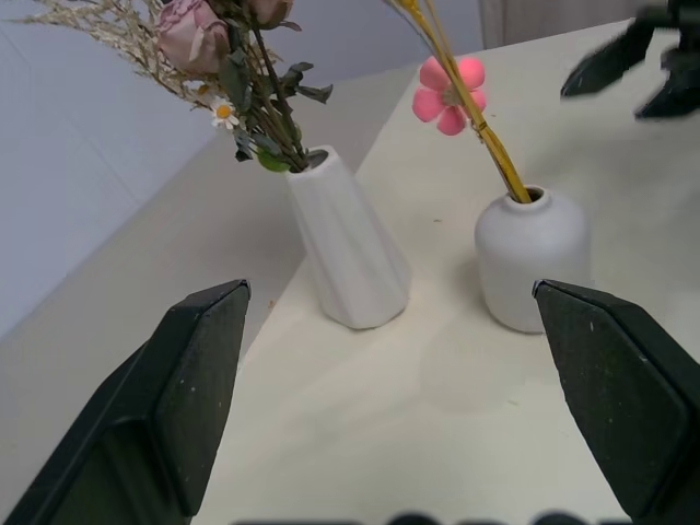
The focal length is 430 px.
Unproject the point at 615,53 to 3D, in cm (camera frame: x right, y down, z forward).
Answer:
(16.4, -13.3, 26.6)

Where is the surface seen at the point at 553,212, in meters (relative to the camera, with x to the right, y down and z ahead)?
(0.121, -0.032, 0.259)

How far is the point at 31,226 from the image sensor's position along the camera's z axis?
0.57 metres

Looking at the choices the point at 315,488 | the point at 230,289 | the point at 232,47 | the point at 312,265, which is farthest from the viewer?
the point at 312,265

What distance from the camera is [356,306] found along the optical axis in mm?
347

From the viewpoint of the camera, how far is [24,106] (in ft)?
1.85

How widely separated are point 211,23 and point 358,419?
26.1 centimetres

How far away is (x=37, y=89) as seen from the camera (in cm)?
57.8

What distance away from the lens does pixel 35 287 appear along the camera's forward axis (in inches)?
22.76

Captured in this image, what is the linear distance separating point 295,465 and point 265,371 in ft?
0.31

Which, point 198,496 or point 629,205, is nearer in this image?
point 198,496

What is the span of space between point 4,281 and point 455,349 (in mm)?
570

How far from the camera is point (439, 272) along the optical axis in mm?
381

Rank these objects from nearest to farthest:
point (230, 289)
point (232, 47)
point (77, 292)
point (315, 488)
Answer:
1. point (230, 289)
2. point (232, 47)
3. point (315, 488)
4. point (77, 292)

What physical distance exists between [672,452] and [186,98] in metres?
0.27

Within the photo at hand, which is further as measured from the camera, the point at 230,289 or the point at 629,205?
the point at 629,205

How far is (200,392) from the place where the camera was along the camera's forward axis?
0.07 metres

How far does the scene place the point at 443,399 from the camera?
0.968 ft

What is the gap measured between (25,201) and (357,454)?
0.56m

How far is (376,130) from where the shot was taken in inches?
24.88

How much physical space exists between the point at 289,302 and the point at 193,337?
0.35 meters

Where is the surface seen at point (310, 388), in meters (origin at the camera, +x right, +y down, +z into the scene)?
(-0.033, 0.097, 0.340)

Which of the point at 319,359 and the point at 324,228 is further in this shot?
the point at 319,359
